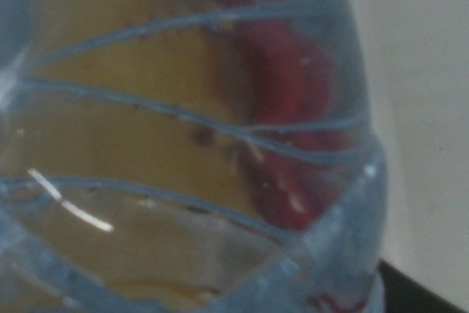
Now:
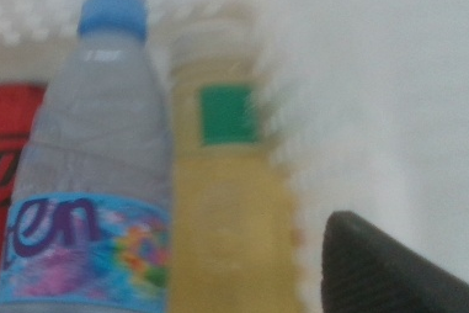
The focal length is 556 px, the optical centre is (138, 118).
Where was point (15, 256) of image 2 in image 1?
moved
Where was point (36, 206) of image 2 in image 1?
moved
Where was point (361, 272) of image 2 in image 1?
on the gripper
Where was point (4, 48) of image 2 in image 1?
out of view
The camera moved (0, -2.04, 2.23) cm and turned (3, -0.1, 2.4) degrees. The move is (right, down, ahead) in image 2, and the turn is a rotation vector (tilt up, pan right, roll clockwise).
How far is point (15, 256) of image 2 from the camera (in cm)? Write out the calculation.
In image 1: it moved, so can't triangulate
Depth by eye ~ 19.1 cm
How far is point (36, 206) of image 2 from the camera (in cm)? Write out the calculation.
In image 1: it moved, so can't triangulate
Depth by eye ~ 19.7 cm
